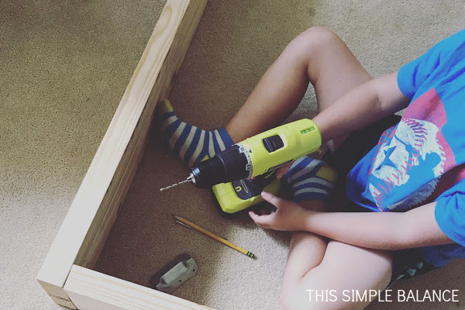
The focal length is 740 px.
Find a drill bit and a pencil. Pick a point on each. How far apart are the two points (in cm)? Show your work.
Drill bit: at (177, 184), depth ≈ 122.2 cm
Pencil: at (215, 236), depth ≈ 135.9 cm
Difference in the image plane ≈ 11.9 cm
Depth difference = 135.9 − 122.2 = 13.7 cm
Distance = √(difference in the image plane² + depth difference²) = √(11.9² + 13.7²) = 18.1 cm
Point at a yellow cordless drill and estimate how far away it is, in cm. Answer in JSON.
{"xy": [254, 163], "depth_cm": 117.8}
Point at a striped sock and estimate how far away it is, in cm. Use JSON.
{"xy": [190, 137], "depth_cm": 136.8}
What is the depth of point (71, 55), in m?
1.46
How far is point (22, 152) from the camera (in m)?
1.37
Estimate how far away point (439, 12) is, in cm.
164.4
